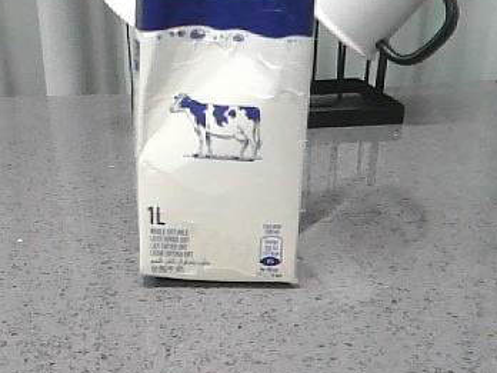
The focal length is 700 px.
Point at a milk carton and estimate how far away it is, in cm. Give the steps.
Pixel: (226, 45)
Endpoints: (136, 128), (305, 131)
Size in pixels = √((305 − 136)² + (131 − 128)²) = 169 px
Physical size ≈ 7.1 cm
Distance from the camera = focal length × physical size / size in pixels = 700 × 7.1 / 169 = 29.4 cm
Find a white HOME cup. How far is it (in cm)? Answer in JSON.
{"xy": [362, 12], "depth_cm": 52.7}
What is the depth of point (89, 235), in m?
0.39
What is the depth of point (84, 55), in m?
0.74
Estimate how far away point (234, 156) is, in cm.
29.8
